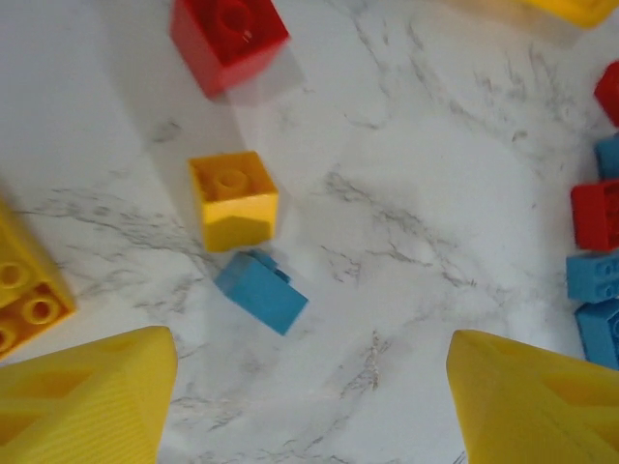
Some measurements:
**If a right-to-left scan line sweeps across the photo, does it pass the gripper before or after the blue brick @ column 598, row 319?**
After.

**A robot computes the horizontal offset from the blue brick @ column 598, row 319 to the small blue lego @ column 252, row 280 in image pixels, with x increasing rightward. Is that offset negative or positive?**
Negative.

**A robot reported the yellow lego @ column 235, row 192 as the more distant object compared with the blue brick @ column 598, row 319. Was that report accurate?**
No.

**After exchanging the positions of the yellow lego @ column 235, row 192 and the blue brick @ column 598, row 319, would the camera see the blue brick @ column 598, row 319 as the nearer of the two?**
Yes.

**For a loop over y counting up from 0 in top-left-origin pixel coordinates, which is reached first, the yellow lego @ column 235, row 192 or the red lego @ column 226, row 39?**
The red lego.

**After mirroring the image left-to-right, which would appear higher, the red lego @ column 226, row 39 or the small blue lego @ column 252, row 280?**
The red lego.

